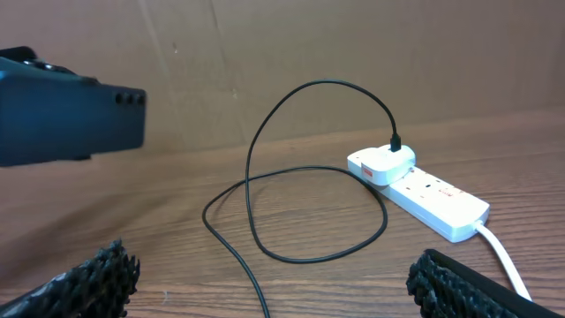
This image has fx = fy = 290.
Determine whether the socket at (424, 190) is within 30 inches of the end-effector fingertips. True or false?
true
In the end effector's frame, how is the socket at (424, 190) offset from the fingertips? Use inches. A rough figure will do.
Move the gripper 7 inches to the right, 4 inches down and 9 inches forward.
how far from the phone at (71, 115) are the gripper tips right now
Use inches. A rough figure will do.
Around 11 inches, I'd say.
